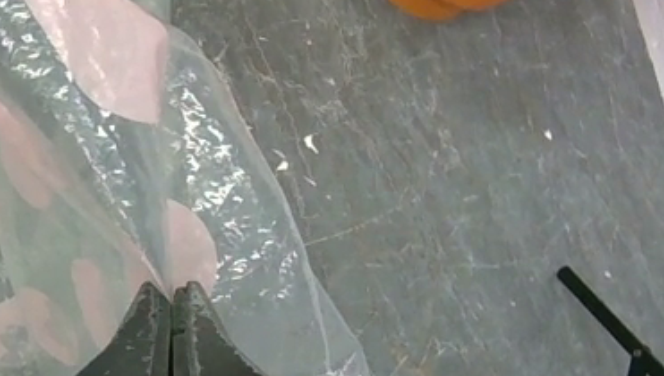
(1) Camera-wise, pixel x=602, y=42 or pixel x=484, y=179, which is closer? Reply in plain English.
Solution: Pixel x=484, y=179 sits closer.
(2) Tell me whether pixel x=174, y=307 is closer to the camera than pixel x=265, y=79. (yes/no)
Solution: Yes
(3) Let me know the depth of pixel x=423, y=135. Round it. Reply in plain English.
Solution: Its depth is about 48 centimeters.
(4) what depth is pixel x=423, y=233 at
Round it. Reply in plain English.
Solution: It's about 45 centimeters away.
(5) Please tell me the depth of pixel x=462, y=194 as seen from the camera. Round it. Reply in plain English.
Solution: Estimated at 48 centimeters.
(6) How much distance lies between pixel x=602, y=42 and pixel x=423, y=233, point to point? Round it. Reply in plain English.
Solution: It comes to 28 centimeters.
